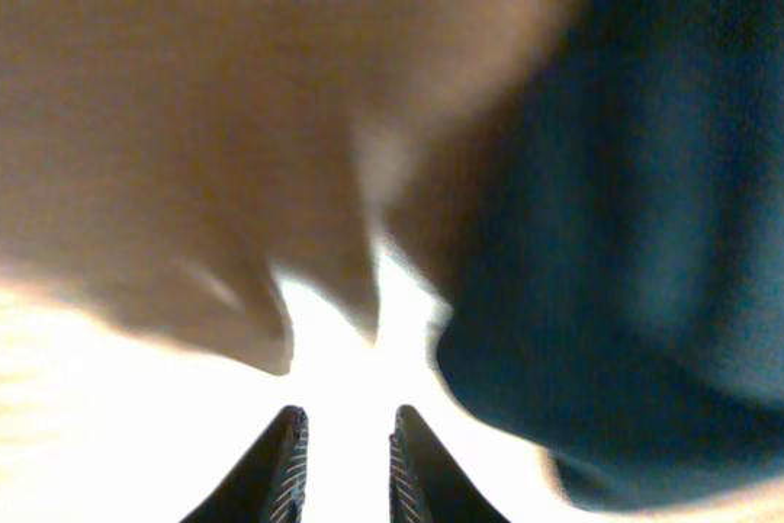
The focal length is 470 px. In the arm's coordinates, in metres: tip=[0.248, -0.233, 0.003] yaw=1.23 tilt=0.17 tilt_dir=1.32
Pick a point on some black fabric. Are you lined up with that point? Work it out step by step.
Black fabric: at (620, 350)
Spot straight below the gripper: (326, 379)
Offset right in the picture ~ 0.072 m
Offset up in the picture ~ 0.004 m
Picture right, in the arm's axes = (cos(yaw), sin(yaw)) = (cos(1.23), sin(1.23)) = (0.334, 0.942)
Picture up, in the arm's axes = (-sin(yaw), cos(yaw)) = (-0.942, 0.334)
Move = offset right * picture right + offset up * picture up = 0.072 * (0.334, 0.942) + 0.004 * (-0.942, 0.334) = (0.020, 0.069) m
New position = tip + move = (0.248, -0.233) + (0.020, 0.069) = (0.268, -0.164) m
Length of the move = sqrt(0.020**2 + 0.069**2) = 0.072 m
Lined up (within 0.02 m)? 0.072 >= 0.02, so no
